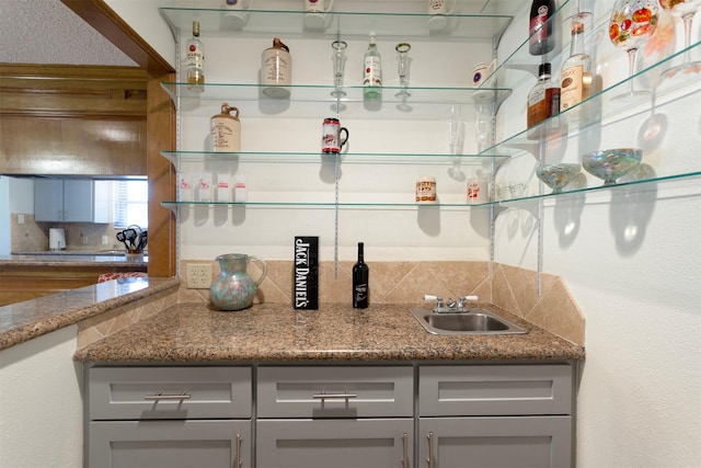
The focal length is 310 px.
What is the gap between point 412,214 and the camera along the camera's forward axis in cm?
163

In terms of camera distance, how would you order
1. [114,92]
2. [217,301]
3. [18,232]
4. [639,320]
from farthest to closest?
[18,232] > [114,92] > [217,301] > [639,320]

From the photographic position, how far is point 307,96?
1598 millimetres

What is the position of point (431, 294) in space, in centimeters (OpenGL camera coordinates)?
(42, -32, -162)

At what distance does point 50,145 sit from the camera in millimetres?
2602

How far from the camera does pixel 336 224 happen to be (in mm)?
1608

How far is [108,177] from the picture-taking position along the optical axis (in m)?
2.66

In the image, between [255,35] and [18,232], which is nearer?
[255,35]

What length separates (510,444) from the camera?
3.32ft

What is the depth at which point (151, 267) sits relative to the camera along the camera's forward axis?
153cm

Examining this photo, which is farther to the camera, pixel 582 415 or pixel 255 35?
pixel 255 35

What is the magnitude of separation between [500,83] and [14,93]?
371cm

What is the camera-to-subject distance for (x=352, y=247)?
1612 millimetres

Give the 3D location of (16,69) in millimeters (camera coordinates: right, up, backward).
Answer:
(-2668, 1314, -2459)

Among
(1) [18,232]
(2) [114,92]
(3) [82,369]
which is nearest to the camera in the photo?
(3) [82,369]

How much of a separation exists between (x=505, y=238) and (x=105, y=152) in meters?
3.10

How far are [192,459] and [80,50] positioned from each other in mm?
2776

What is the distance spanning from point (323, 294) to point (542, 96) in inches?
49.1

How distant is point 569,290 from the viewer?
108 cm

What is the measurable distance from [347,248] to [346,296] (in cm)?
25

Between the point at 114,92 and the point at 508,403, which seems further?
the point at 114,92

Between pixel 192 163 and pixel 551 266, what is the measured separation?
67.5 inches

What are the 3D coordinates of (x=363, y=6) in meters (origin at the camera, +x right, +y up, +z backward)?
(0.07, 1.18, -1.60)
